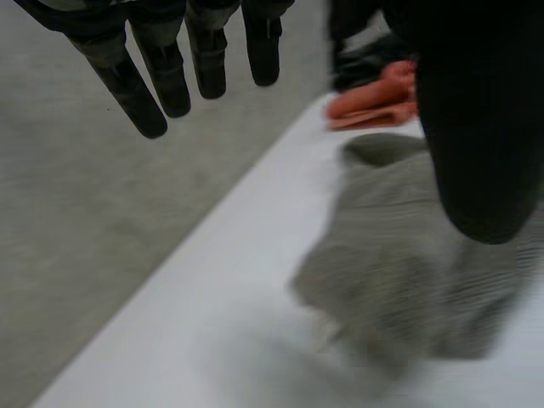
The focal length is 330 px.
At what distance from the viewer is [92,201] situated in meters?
0.571

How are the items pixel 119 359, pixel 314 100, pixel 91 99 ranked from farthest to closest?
1. pixel 314 100
2. pixel 91 99
3. pixel 119 359

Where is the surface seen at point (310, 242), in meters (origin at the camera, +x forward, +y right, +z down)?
(0.433, 0.049, 0.046)

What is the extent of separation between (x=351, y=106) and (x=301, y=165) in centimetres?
13.8

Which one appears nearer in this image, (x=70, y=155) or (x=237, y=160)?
(x=70, y=155)

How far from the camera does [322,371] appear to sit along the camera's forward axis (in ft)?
0.928

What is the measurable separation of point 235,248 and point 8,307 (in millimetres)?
349

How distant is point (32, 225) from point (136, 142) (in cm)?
21.9

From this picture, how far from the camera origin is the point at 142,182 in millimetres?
626

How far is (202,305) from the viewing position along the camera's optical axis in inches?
18.13

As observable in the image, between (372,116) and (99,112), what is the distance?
1.545 ft

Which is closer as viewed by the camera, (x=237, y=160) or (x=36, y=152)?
(x=36, y=152)

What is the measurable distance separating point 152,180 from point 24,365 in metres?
0.355

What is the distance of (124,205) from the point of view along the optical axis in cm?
60.5

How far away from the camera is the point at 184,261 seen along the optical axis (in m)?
0.601

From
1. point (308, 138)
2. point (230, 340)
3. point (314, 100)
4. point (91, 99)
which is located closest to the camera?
point (230, 340)

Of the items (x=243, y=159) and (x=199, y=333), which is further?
(x=243, y=159)

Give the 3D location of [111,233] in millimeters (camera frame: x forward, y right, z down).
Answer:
(591, -286, 47)

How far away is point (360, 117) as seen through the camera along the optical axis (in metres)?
0.583

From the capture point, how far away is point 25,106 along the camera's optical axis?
0.511m

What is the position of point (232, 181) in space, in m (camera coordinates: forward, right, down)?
(0.756, -0.091, -0.057)

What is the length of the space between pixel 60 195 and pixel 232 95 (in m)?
0.409

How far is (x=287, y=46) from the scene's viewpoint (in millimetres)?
872
